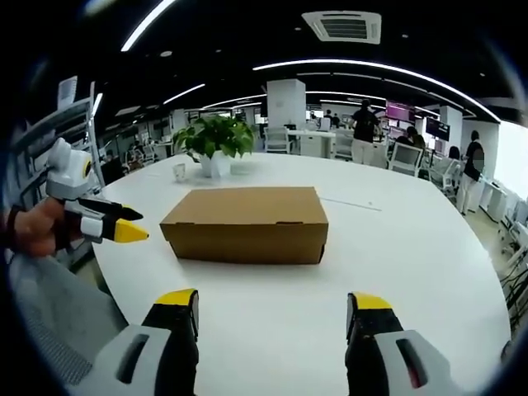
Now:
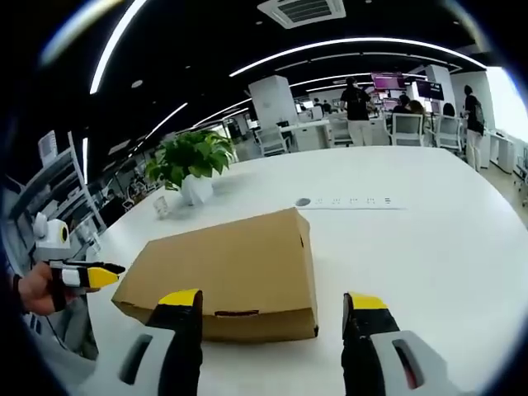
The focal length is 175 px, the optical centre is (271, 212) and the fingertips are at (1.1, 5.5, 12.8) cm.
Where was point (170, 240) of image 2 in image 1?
[213, 191]
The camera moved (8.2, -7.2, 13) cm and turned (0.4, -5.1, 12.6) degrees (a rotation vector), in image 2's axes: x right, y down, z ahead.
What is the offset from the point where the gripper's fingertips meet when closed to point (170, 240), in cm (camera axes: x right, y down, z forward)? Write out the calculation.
Match in image 1: (213, 191)
Lens distortion: too large to triangulate
Depth ≈ 26.5 cm
Right of the camera ≈ -17.7 cm
Down from the camera ≈ 4.9 cm
Offset = (right, down, depth) - fingertips = (-17.7, 4.9, 26.5) - (1.1, 5.5, 12.8) = (-18.8, -0.6, 13.7) cm
Between the fingers? no
